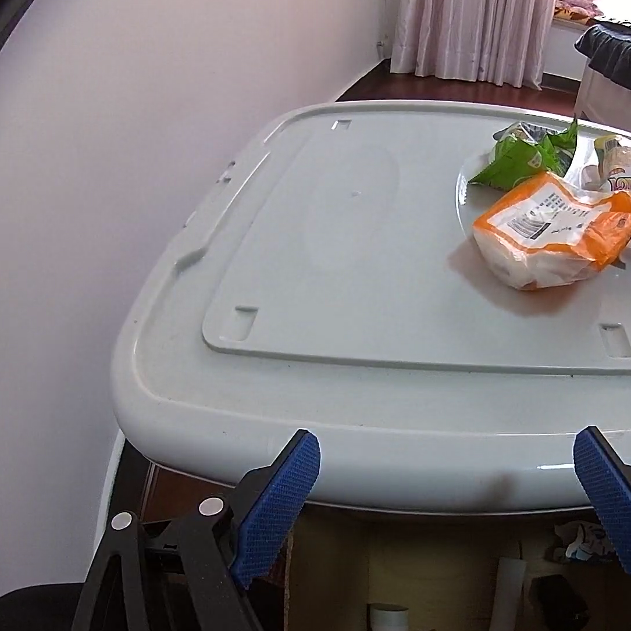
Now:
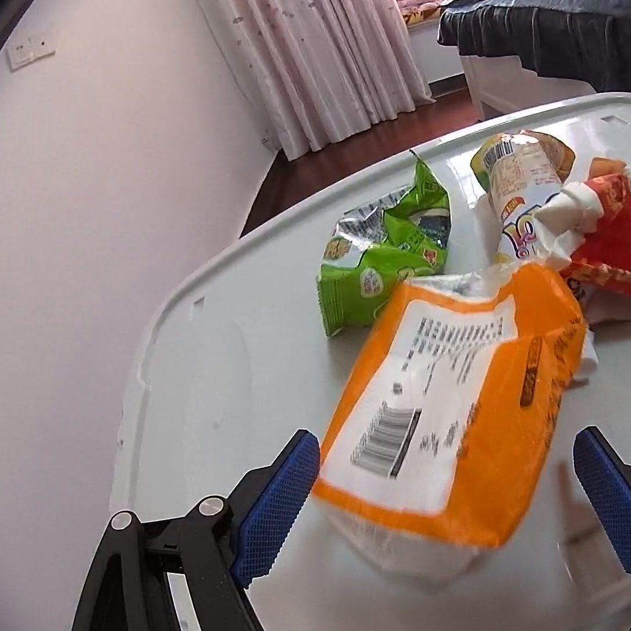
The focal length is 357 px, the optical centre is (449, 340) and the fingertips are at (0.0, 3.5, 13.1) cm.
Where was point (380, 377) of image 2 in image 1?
[524, 203]
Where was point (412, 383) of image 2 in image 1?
[541, 215]
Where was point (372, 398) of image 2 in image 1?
[518, 209]
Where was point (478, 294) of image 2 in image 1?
[584, 200]
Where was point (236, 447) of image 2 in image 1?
[374, 212]
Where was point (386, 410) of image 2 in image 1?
[526, 217]
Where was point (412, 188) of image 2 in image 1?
[563, 132]
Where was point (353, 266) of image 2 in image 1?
[528, 147]
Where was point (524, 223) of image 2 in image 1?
[621, 181]
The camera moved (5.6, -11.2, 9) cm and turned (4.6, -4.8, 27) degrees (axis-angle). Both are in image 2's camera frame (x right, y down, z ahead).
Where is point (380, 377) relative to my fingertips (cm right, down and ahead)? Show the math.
In image 1: (524, 203)
Lens distortion: too large to triangulate
Depth by eye ≈ 14.9 cm
Right of the camera = (x - centre x) × depth / focal length = (380 - 449) × 14.9 / 357 = -2.9 cm
Down from the camera = (y - centre y) × depth / focal length = (377 - 340) × 14.9 / 357 = 1.5 cm
From the fingertips = (right, down, depth) - fingertips = (-2.9, 1.5, 14.9) - (0.0, 3.5, 13.1) = (-2.9, -2.0, 1.8) cm
Between the fingers? no
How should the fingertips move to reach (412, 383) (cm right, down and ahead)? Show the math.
In image 1: (541, 215)
Lens distortion: too large to triangulate
Depth by eye ≈ 14.4 cm
Right of the camera = (x - centre x) × depth / focal length = (412 - 449) × 14.4 / 357 = -1.5 cm
Down from the camera = (y - centre y) × depth / focal length = (383 - 340) × 14.4 / 357 = 1.7 cm
From the fingertips = (right, down, depth) - fingertips = (-1.5, 1.7, 14.4) - (0.0, 3.5, 13.1) = (-1.5, -1.8, 1.3) cm
Between the fingers? no
